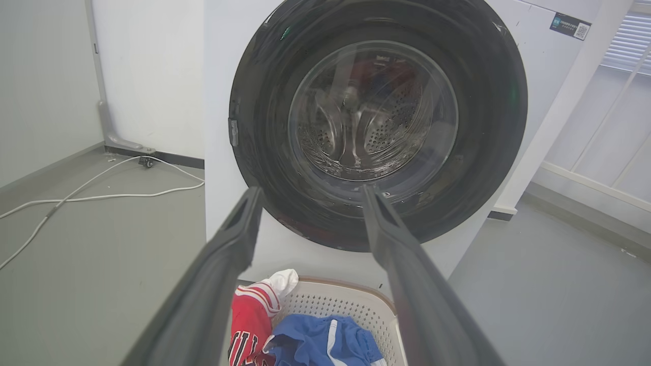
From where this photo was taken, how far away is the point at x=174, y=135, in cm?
108.5 centimeters
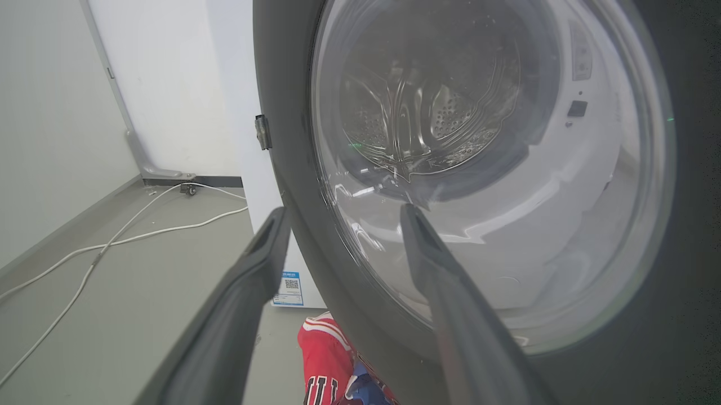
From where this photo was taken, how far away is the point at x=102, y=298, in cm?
67.7 centimeters
